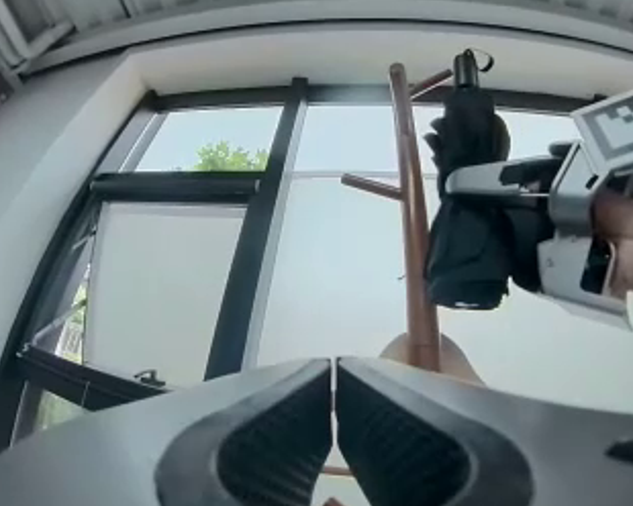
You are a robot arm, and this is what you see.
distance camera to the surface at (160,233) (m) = 1.25
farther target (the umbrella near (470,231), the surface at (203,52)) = surface at (203,52)
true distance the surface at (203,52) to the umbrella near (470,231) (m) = 1.60
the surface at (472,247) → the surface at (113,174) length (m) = 1.50
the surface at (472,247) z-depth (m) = 0.23
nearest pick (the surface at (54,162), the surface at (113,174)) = surface at (54,162)
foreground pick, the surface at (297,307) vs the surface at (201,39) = surface at (297,307)
